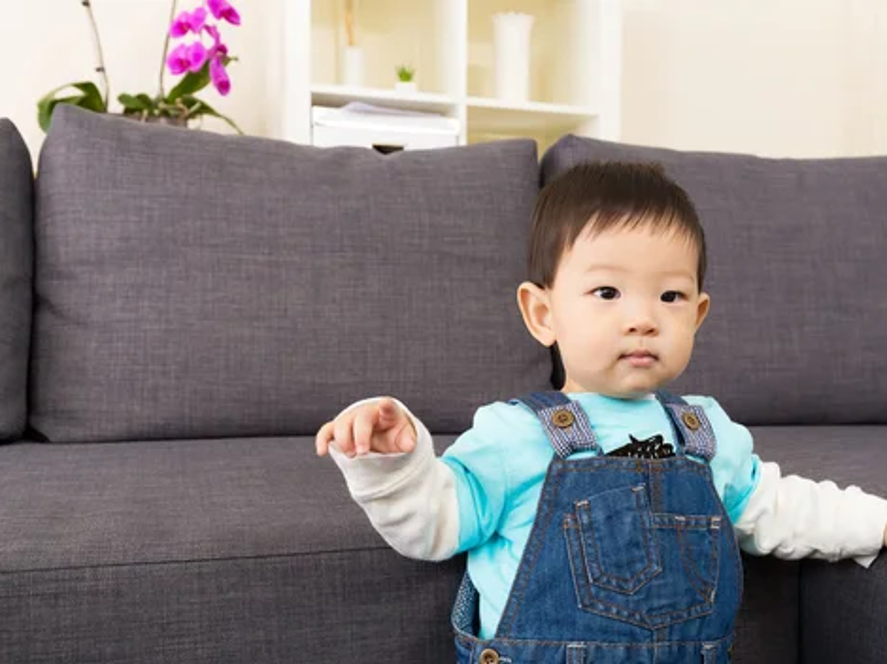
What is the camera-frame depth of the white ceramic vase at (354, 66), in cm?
290.6
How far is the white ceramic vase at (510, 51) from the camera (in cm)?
300.2
